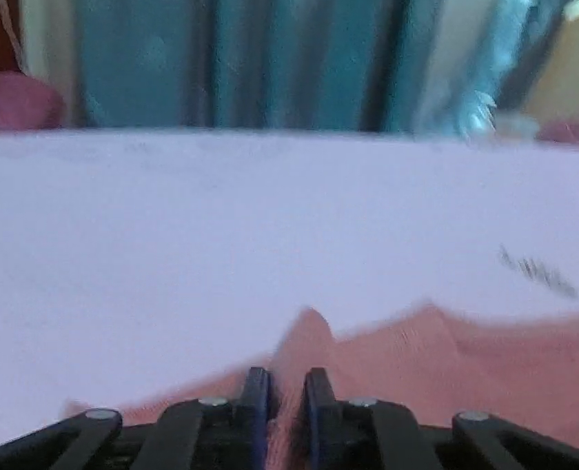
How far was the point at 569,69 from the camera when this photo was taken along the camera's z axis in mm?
1265

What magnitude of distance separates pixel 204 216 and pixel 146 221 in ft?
0.124

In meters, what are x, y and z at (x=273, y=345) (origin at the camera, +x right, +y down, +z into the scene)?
(-0.008, 0.055, 0.251)

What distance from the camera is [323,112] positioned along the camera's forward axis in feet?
4.129

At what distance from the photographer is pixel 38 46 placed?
109.6cm

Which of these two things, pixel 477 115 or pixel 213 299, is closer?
pixel 213 299

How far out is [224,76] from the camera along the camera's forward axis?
116.7 cm

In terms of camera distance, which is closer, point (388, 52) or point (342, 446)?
point (342, 446)

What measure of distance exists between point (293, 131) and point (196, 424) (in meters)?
1.216

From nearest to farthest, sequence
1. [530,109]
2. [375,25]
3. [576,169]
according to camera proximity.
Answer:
1. [576,169]
2. [375,25]
3. [530,109]

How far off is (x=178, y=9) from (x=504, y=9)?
0.826 m

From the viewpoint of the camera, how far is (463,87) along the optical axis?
1.284 meters

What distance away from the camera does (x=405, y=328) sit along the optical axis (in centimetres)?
25.8

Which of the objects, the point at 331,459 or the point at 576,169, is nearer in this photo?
the point at 331,459

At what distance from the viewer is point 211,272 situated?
289 mm

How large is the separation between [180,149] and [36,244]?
0.487 feet

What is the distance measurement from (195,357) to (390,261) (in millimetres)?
138

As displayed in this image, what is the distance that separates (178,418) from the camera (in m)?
0.096

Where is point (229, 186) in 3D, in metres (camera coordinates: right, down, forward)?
(-0.043, -0.034, 0.362)

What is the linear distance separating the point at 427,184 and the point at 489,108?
94.7cm

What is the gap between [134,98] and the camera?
114.6 cm

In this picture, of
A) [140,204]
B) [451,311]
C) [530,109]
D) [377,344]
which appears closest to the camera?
[377,344]

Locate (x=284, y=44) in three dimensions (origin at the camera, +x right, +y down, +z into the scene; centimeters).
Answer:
(-1.2, -44.5, 114.5)
